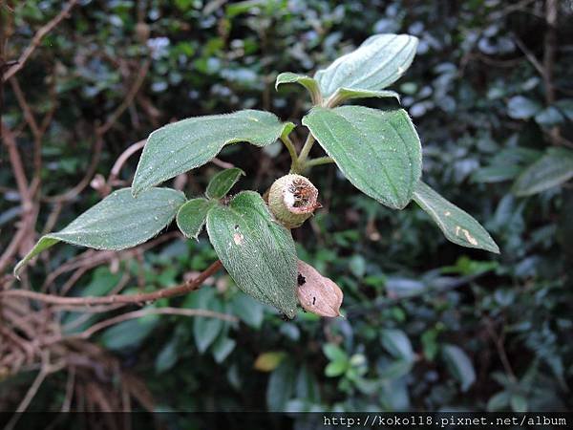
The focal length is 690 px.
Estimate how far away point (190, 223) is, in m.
0.149
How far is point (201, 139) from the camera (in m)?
0.143
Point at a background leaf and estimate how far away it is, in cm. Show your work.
Location: (116, 221)
Edges: (14, 268), (184, 198)
Apparent size = sqrt((184 - 14)^2 + (268 - 198)^2) = 184 px
True size: about 4.1 cm
Distance from the camera = focal length * true size / apparent size = 690 * 4.1 / 184 = 15.4 cm
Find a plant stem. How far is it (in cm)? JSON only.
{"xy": [290, 152], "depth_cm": 15.7}
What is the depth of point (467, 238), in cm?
15.8
